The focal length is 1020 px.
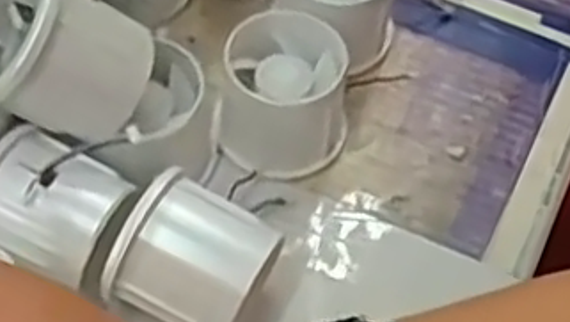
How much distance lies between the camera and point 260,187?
17.44 inches

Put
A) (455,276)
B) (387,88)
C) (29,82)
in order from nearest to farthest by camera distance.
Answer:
(29,82) < (455,276) < (387,88)

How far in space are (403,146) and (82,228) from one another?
0.503 ft

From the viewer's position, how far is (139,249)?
1.248ft

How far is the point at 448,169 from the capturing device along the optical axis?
453 mm

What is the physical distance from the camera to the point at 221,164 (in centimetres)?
44.9

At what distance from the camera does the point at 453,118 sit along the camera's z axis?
1.535ft

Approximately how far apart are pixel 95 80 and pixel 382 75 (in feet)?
0.50

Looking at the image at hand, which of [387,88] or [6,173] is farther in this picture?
[387,88]

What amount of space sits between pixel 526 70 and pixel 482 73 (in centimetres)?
2.3

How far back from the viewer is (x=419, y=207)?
1.447 ft

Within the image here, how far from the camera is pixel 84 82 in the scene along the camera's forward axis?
38.1 centimetres

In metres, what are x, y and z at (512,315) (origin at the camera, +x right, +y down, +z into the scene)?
(0.072, 0.049, 0.318)

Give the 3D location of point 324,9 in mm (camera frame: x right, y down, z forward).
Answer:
(17, -66, 446)

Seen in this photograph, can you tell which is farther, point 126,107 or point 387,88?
point 387,88

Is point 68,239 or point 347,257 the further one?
point 347,257

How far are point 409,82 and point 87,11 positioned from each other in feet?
0.52

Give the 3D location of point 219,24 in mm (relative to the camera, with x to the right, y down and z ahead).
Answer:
(-31, -66, 492)

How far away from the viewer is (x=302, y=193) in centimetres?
44.4

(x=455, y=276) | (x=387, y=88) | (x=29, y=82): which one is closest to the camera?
(x=29, y=82)

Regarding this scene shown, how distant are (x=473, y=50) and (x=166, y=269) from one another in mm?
199

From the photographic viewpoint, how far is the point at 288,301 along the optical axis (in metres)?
0.42

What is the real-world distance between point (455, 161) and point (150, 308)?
15.8cm
